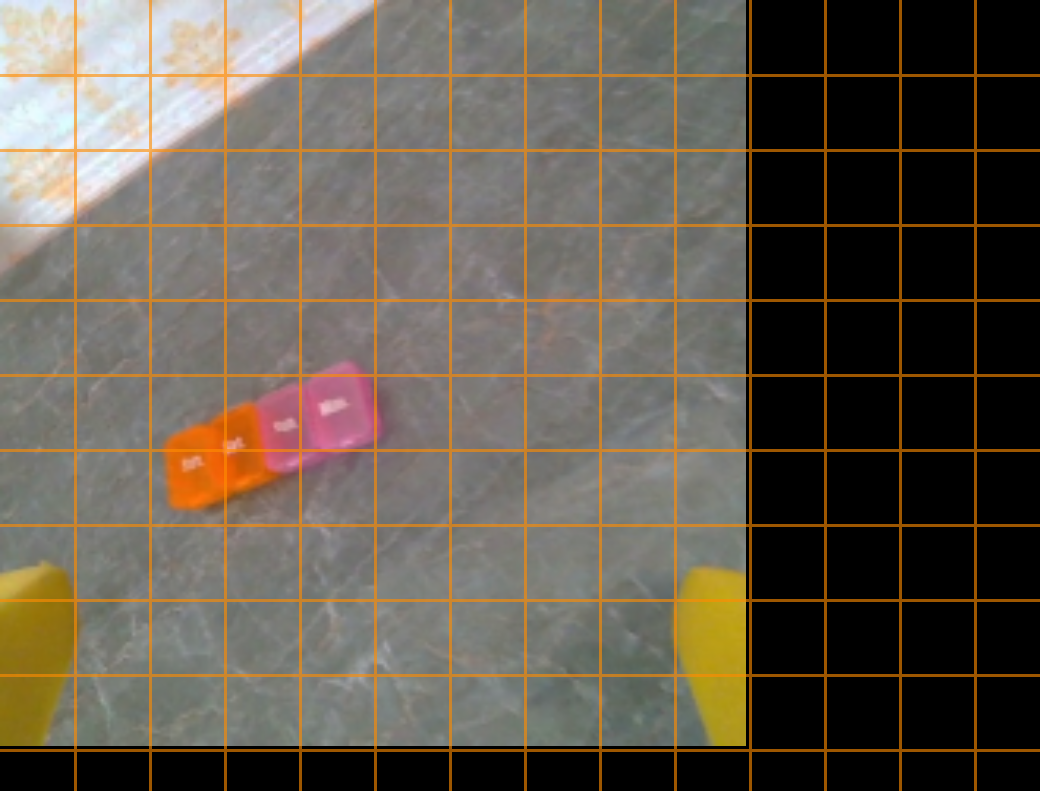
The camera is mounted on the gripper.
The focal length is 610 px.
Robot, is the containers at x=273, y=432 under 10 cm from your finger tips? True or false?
False.
